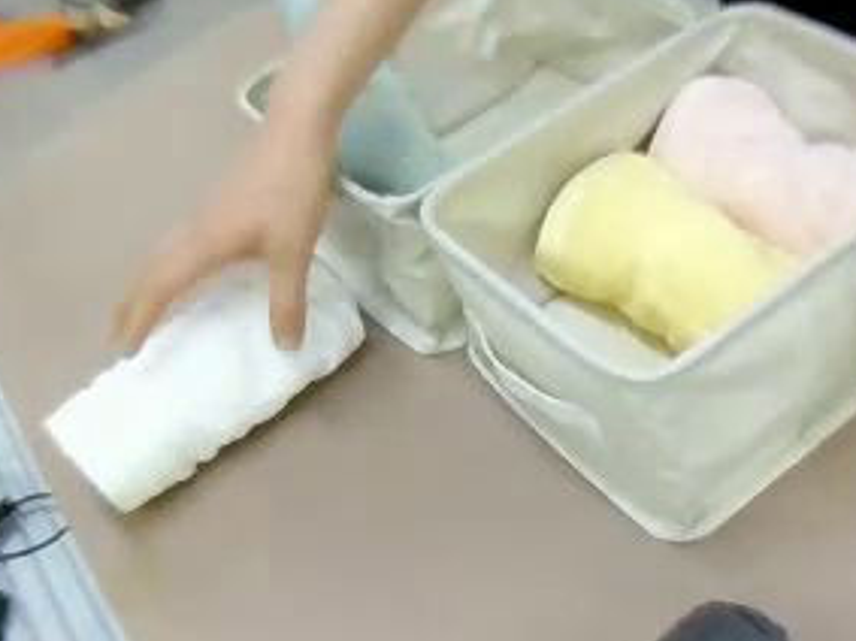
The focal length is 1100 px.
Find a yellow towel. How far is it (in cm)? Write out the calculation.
Location: (627, 243)
Opposite edges: (619, 310), (697, 198)
Apparent size = sqrt((697 - 619)^2 + (310 - 198)^2) = 136 px
True size: about 8.2 cm
Distance = focal length * true size / apparent size = 1100 * 8.2 / 136 = 66.3 cm
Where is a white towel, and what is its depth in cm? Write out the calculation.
Location: (213, 379)
Opposite edges: (81, 471), (335, 280)
Apparent size = sqrt((335 - 81)^2 + (471 - 280)^2) = 318 px
True size: about 20.8 cm
Distance = focal length * true size / apparent size = 1100 * 20.8 / 318 = 71.9 cm
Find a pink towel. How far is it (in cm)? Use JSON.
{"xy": [790, 191], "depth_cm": 64.8}
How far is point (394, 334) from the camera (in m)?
0.759
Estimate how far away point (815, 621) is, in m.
0.554
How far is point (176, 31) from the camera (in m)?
3.083
